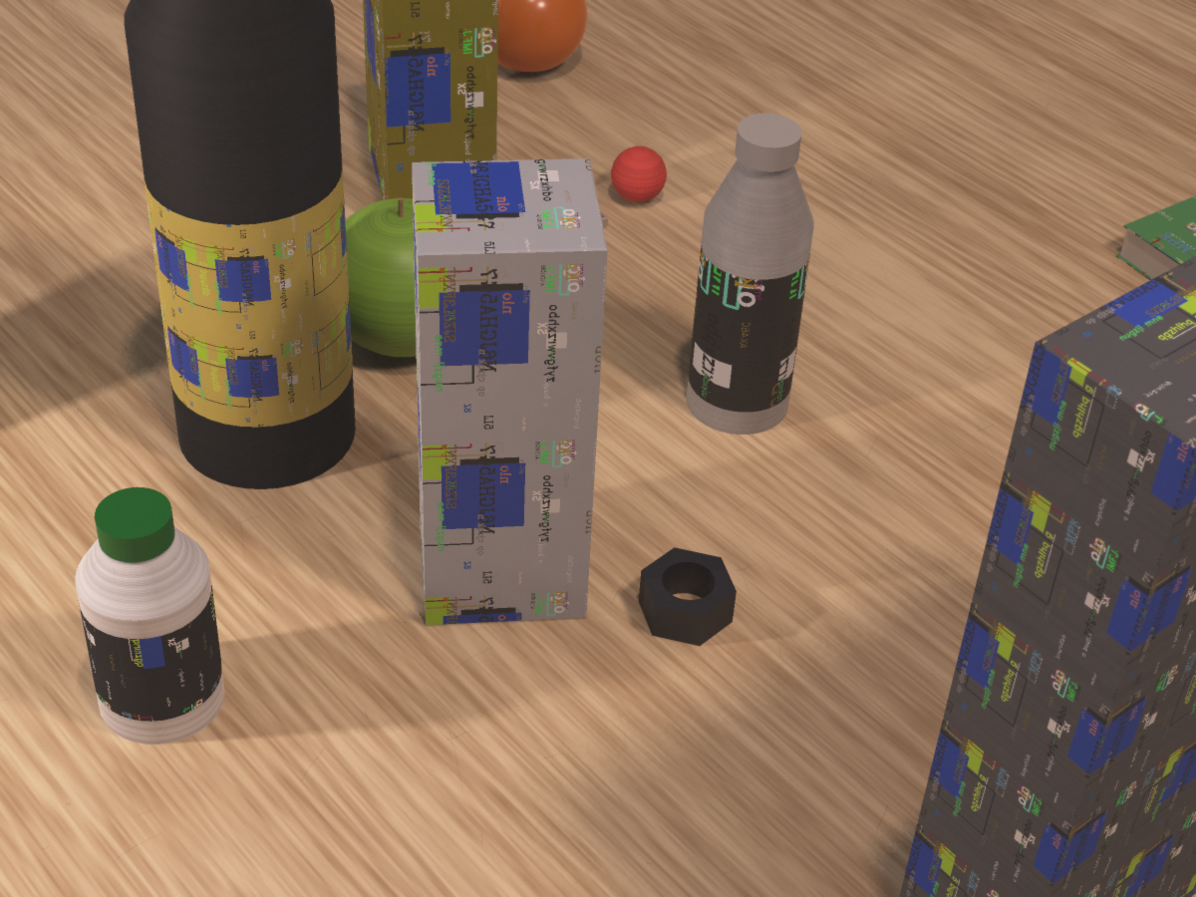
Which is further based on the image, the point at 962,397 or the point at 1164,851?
the point at 962,397

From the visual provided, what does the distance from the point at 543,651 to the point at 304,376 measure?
172mm

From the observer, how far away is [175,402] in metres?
0.932

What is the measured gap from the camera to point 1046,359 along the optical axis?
1.830 feet

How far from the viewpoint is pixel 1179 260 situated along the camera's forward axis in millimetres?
1080

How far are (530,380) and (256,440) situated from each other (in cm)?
19.0

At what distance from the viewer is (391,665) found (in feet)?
2.804

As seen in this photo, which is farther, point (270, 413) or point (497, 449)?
point (270, 413)

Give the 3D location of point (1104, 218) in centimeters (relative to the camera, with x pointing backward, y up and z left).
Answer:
(-114.7, 13.7, -30.1)

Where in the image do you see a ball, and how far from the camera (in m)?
[638,173], 1.115 m

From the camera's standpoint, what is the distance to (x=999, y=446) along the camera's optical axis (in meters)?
0.986

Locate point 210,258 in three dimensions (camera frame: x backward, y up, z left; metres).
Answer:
(-0.848, 0.083, 0.170)

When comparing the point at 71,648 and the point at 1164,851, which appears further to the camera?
the point at 71,648

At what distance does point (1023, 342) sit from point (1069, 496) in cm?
49.4

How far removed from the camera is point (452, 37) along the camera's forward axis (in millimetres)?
1028

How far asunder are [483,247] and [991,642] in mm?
250

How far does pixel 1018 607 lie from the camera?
0.612 metres

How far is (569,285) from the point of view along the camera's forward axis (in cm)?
75.5
